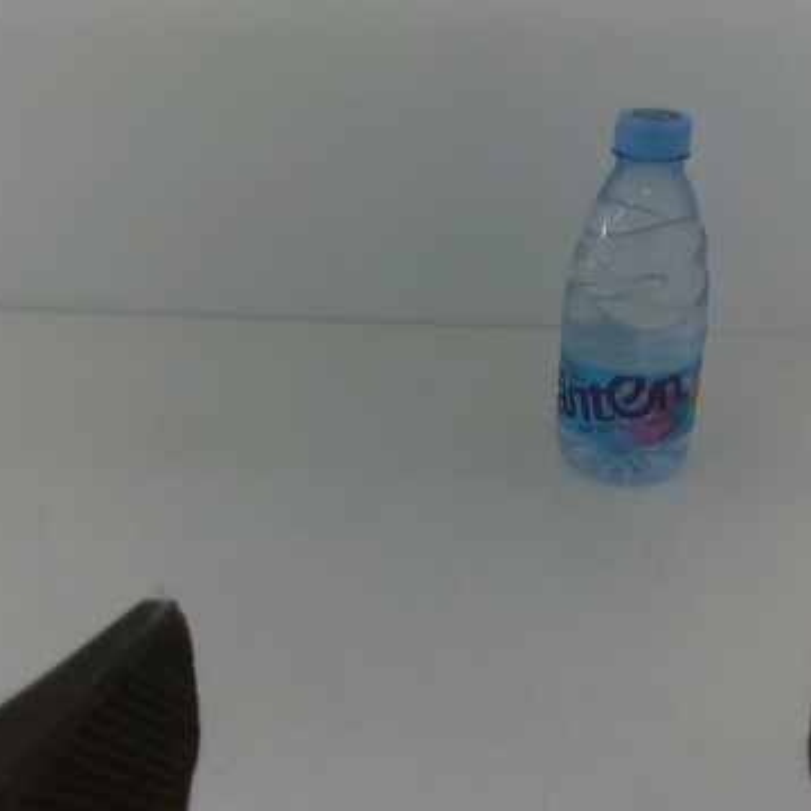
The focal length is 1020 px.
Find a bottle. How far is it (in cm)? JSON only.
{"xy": [636, 293], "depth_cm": 43.3}
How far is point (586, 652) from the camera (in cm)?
37.8
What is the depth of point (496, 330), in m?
0.638
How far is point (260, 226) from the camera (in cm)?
63.1
